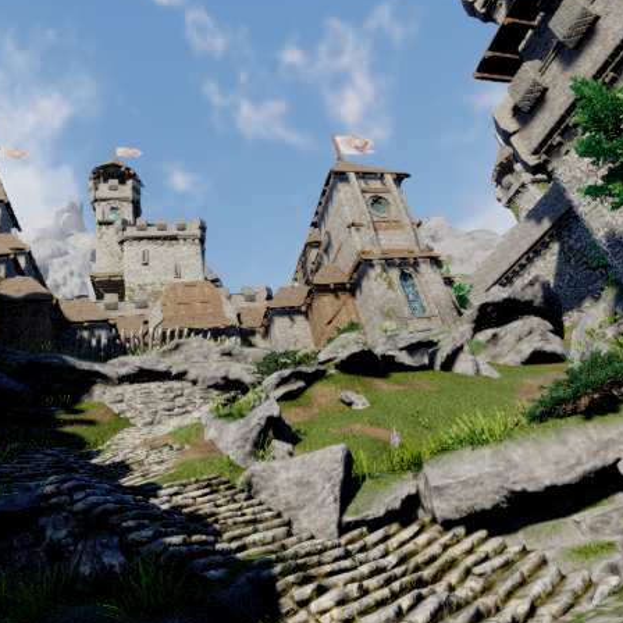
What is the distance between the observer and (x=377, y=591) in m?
6.11

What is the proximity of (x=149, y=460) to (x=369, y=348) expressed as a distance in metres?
10.5

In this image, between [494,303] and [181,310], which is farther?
[181,310]

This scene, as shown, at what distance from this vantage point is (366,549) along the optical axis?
7809 mm

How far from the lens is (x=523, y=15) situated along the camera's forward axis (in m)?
27.0

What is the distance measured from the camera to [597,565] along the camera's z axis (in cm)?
677

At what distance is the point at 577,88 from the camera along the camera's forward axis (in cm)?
1560

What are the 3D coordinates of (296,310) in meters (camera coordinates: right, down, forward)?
(-1.16, -0.07, 36.28)

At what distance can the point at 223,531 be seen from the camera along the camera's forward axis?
27.1 feet

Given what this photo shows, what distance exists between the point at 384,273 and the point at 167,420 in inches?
752

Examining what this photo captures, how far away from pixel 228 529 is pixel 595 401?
7310 millimetres

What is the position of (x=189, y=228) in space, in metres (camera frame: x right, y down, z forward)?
(-16.96, -11.58, 62.65)

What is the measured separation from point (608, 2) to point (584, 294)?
72.5ft

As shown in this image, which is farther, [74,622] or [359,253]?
[359,253]

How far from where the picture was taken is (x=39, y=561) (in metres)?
7.29

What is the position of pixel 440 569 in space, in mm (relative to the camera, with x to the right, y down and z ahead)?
(2042, 4083, 6965)

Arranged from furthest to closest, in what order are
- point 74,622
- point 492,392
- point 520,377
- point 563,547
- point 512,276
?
point 512,276
point 520,377
point 492,392
point 563,547
point 74,622

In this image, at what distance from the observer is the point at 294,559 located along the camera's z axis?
22.8ft

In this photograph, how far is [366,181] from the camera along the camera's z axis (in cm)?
3738

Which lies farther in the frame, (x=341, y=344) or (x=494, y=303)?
(x=494, y=303)

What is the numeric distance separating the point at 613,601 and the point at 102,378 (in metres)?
20.9

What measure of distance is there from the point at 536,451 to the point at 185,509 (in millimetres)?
6780

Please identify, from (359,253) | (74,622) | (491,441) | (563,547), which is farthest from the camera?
(359,253)
